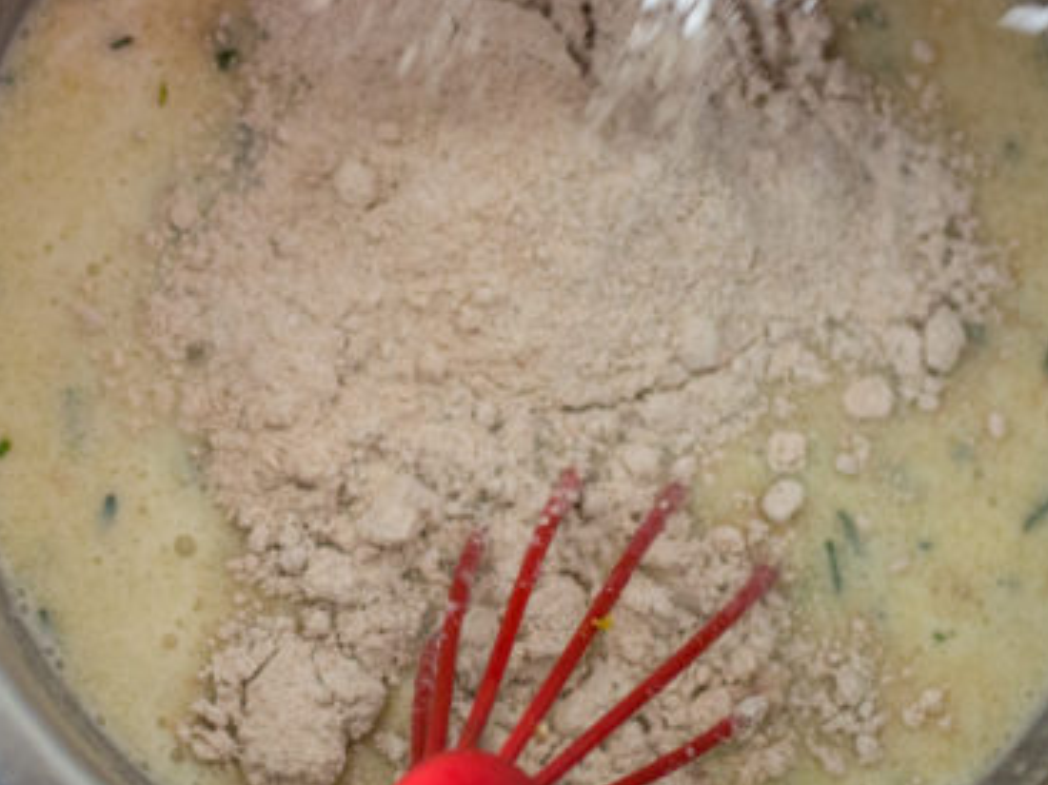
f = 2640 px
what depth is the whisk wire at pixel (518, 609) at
37.5 cm.
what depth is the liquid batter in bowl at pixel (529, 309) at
39.4 cm.
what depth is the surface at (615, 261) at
39.5 cm.
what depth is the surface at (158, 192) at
40.6 cm.
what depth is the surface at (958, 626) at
40.5 cm.
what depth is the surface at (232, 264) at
39.6 cm.
